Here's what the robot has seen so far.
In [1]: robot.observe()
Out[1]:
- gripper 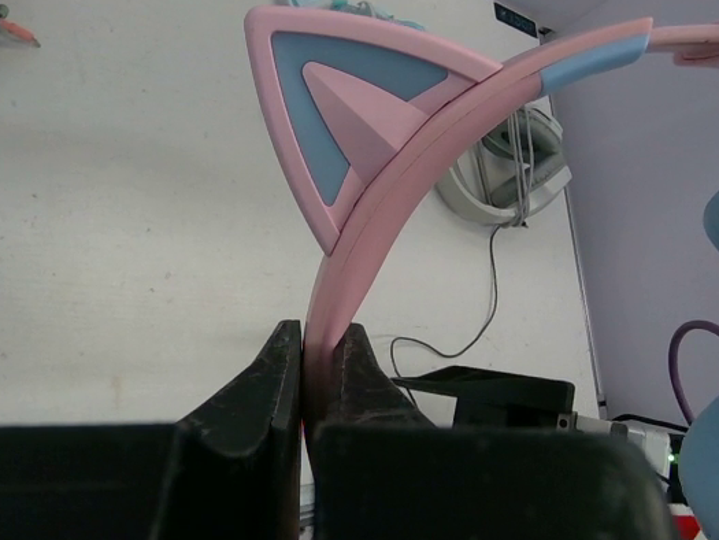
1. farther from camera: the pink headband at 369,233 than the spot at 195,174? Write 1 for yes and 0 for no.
0
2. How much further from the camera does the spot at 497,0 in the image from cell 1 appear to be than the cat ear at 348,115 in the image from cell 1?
Looks like 79.1 cm.
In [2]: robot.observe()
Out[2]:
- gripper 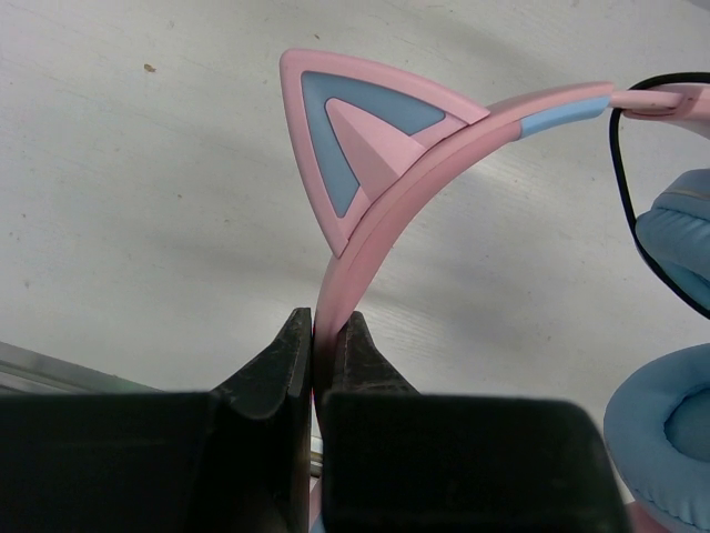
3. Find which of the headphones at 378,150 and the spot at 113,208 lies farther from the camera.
Probably the spot at 113,208.
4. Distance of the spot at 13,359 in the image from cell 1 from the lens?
The spot at 13,359 in the image from cell 1 sits about 40.5 cm away.
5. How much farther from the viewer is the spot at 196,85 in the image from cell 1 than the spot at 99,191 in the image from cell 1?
Just about 7.6 cm.
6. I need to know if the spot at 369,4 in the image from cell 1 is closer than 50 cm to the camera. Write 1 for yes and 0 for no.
0
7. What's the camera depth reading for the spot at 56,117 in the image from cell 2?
I'd estimate 26.9 cm.
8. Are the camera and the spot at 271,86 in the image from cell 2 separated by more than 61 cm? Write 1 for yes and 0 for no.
0
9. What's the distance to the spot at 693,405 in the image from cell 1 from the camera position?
The depth is 78.4 cm.
